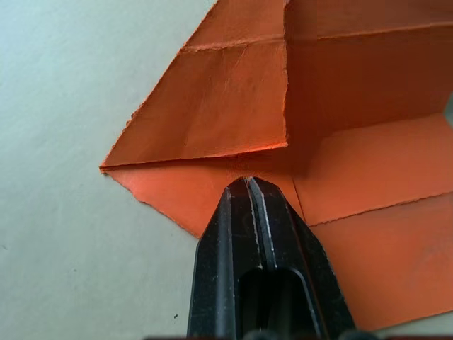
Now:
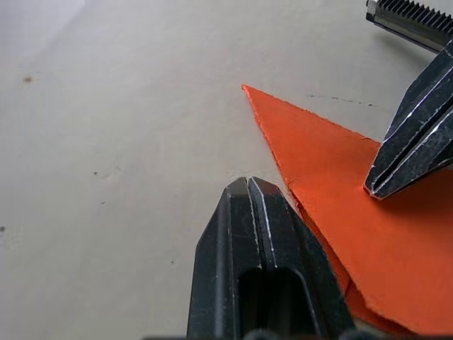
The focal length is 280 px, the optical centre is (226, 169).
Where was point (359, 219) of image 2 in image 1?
hidden
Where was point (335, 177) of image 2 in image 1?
hidden
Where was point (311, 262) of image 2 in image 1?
on the gripper
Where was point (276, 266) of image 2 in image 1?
on the gripper
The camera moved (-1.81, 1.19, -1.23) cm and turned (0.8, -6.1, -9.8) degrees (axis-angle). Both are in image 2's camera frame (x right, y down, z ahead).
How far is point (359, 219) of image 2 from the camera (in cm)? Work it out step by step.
In image 1: hidden, so can't triangulate
Depth ≈ 9.5 cm
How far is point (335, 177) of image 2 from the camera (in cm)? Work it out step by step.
In image 1: hidden, so can't triangulate
Depth ≈ 10.5 cm
